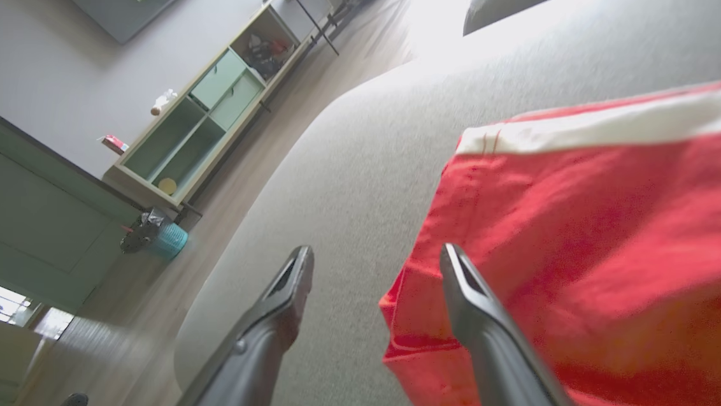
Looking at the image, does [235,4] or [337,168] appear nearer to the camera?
[337,168]

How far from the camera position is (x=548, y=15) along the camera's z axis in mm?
285

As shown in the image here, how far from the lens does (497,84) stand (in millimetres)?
263

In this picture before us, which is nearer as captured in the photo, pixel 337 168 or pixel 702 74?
pixel 702 74

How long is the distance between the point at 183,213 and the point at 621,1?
2.45 metres

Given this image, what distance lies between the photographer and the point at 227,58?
2.07 m

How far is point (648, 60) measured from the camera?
0.592 ft

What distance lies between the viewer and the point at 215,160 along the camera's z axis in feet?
7.27

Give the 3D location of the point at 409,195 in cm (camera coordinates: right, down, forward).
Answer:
(3.9, -0.6, 24.8)

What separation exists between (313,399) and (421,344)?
0.13 m

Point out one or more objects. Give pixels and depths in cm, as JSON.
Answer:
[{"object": "red garment", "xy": [599, 246], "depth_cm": 10.5}]

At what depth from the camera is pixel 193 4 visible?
223.8 centimetres

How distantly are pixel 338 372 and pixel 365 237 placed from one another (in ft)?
0.32

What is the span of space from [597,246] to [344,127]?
0.36 metres

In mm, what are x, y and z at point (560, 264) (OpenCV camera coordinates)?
(71, 22, 108)

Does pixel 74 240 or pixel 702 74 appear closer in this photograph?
pixel 702 74

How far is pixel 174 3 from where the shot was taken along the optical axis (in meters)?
2.19

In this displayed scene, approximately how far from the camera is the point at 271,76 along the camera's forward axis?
7.358ft
